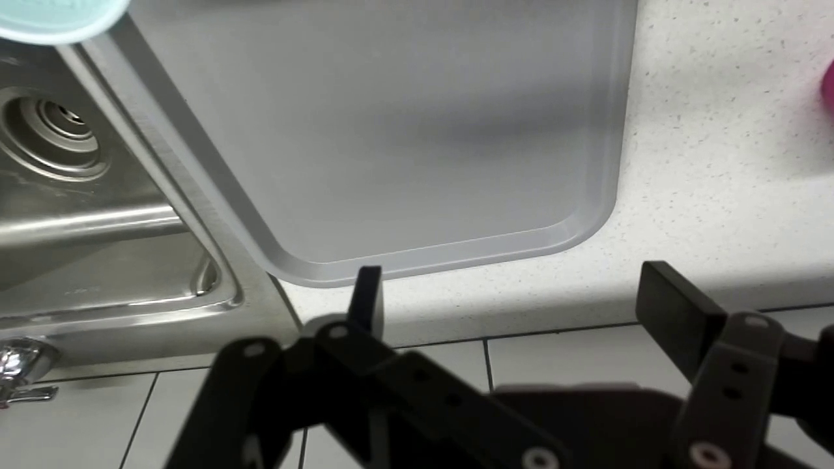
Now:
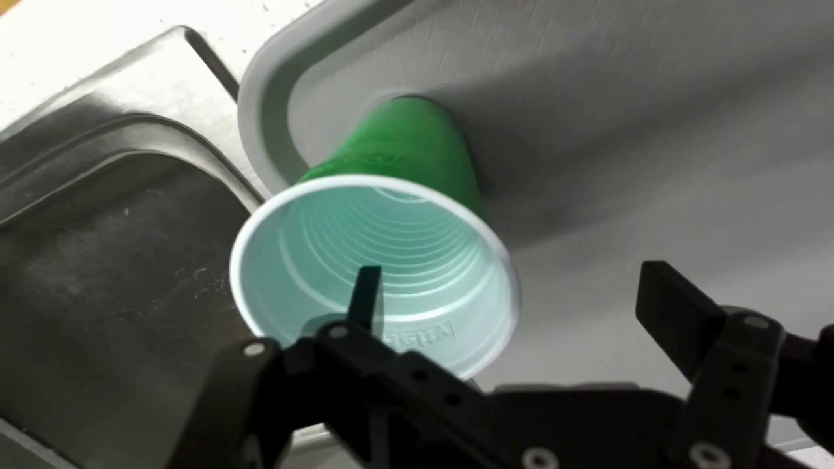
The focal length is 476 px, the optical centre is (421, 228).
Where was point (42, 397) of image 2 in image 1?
out of view
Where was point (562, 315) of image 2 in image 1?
[309, 97]
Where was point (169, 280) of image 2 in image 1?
out of view
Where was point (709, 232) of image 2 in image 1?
[442, 32]
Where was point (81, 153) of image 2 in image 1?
out of view
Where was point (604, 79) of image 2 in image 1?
out of view
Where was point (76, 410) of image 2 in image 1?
out of view
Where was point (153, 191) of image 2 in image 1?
out of view
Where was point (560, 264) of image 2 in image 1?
[306, 35]
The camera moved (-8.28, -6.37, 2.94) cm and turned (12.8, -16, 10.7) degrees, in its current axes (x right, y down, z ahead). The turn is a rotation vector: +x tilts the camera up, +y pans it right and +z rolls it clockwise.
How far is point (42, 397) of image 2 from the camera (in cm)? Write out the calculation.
Match in image 1: out of view, so can't triangulate
Depth by eye ~ 47.8 cm
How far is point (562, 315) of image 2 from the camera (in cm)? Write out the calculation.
Match in image 1: (309, 97)
Lens distortion: small
Without the rotation = (309, 97) rotated by (-12.8, 16, -10.7) degrees = (434, 218)
Parallax in x = 434 - 562 = -128 px
Pixels from centre = 434 - 421 = 13 px
Depth = (focal length * move right - pixels from centre * move ahead) / parallax = (476 * (-8.28) - 13 * 2.94) / (-128) = (-3941.28 - 38.22) / (-128) = -3979.5 / (-128) = 31.1 cm
